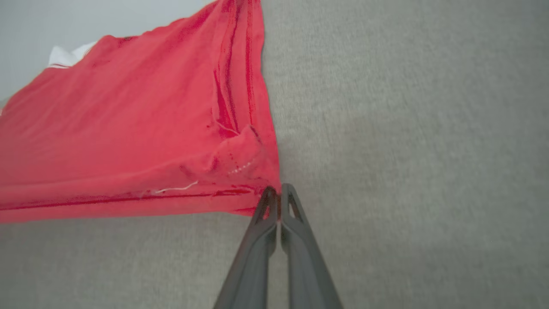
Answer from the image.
pixel (x=399, y=205) depth = 12 cm
pixel (x=36, y=150) depth value = 20 cm
estimated 3D distance, pixel (x=36, y=150) to pixel (x=318, y=268) = 29 cm
pixel (x=55, y=245) range from camera = 18 cm
camera-to-pixel (x=111, y=72) distance = 22 cm
